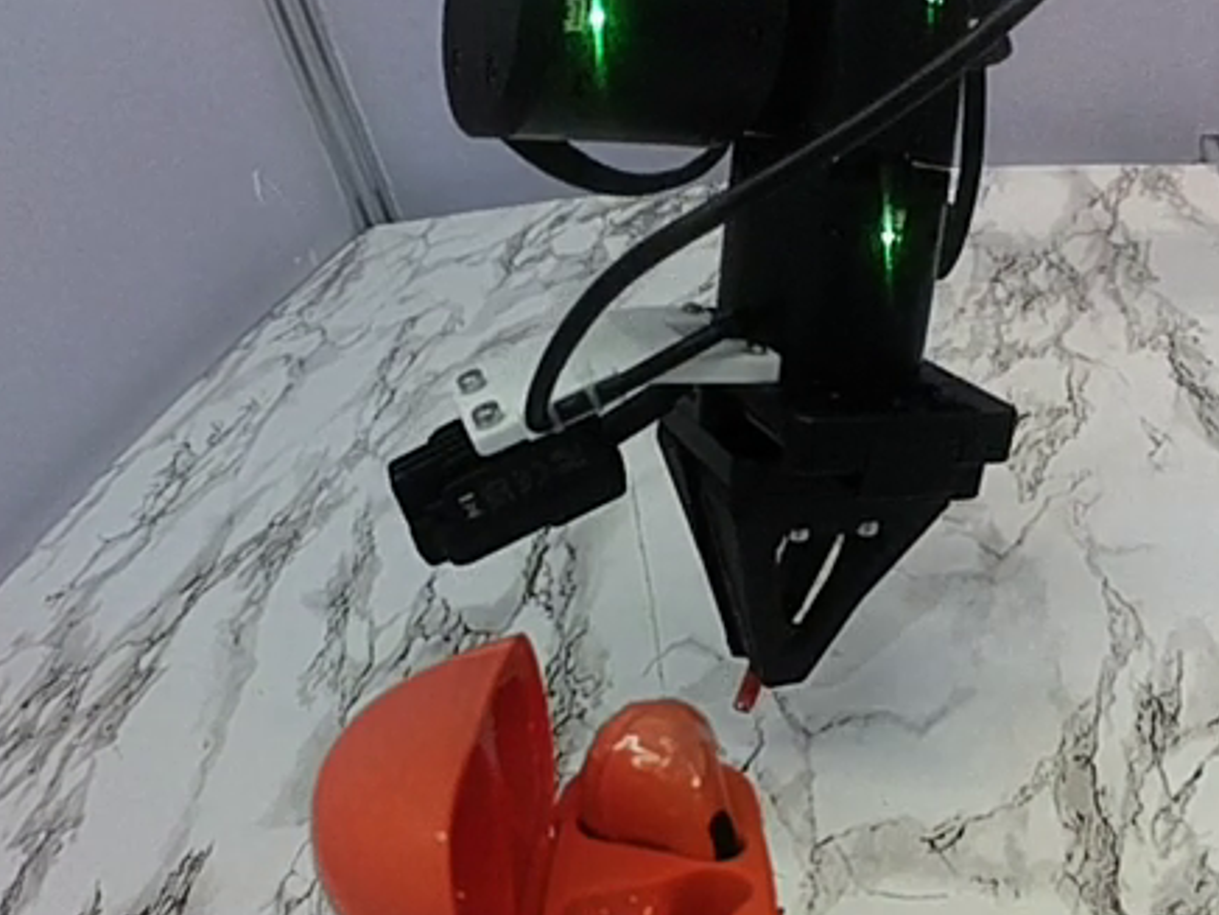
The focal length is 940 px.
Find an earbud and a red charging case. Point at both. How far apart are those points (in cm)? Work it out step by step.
Earbud: pixel (652, 773), depth ≈ 8.3 cm
Red charging case: pixel (468, 877), depth ≈ 6.5 cm
Offset in the image plane ≈ 1.4 cm
Depth offset = 8.3 - 6.5 = 1.8 cm
Distance = √(offset in the image plane² + depth offset²) = √(1.4² + 1.8²) = 2.3 cm
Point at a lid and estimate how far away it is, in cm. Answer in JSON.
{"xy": [437, 787], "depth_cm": 6.7}
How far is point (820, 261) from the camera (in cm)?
21.0
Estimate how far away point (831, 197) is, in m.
0.20
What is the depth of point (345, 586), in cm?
41.8
